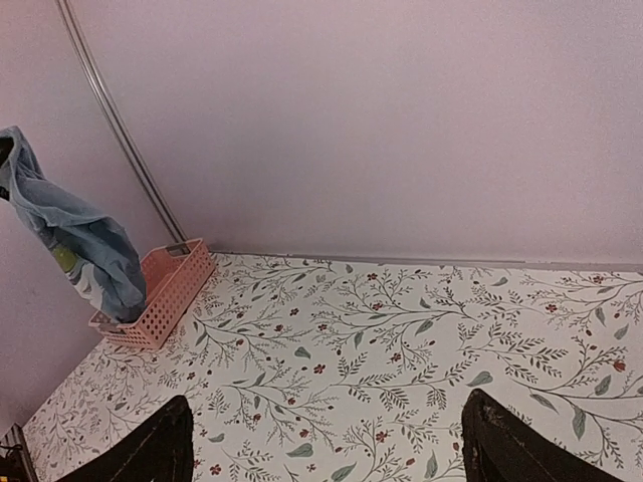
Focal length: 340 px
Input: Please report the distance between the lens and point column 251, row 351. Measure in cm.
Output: 52.7 centimeters
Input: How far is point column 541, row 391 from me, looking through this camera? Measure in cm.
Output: 29.9 centimeters
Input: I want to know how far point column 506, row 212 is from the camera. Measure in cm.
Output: 45.4 centimeters
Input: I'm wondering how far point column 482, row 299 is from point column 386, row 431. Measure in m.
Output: 0.228 meters
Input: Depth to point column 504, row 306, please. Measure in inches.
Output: 16.5 inches
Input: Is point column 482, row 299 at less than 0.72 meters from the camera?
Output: yes
